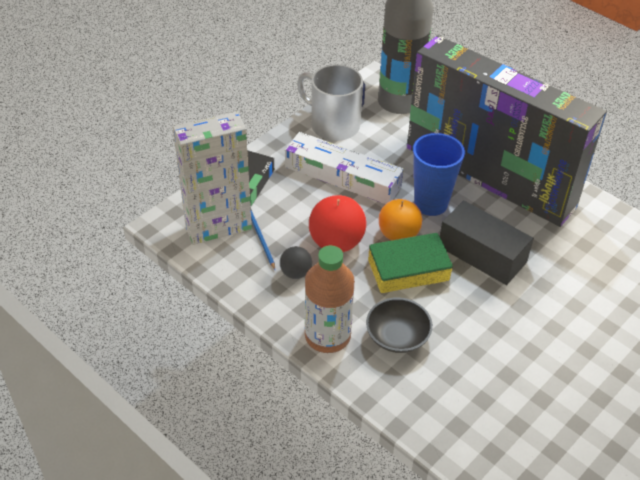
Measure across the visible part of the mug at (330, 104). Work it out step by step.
Actual size: about 11.9 cm
Edges: (330, 65), (330, 139)
Apparent size = 139 - 65 = 74 px
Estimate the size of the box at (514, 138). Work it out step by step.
Actual size: about 28.7 cm
Edges: (412, 92), (588, 171)
Apparent size = sqrt((588 - 412)^2 + (171 - 92)^2) = 193 px
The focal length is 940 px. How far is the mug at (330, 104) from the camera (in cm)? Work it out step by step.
Distance from the camera = focal length * actual size / apparent size = 940 * 11.9 / 74 = 151.2 cm
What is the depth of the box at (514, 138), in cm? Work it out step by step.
Distance from the camera = focal length * actual size / apparent size = 940 * 28.7 / 193 = 139.8 cm
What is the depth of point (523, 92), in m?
1.33
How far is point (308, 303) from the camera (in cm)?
119.7
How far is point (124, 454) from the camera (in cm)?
113.2
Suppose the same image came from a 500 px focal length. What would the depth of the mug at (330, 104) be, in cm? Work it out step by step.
Distance from the camera = focal length * actual size / apparent size = 500 * 11.9 / 74 = 80.4 cm
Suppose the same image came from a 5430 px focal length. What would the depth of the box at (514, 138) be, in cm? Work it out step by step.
Distance from the camera = focal length * actual size / apparent size = 5430 * 28.7 / 193 = 807.5 cm
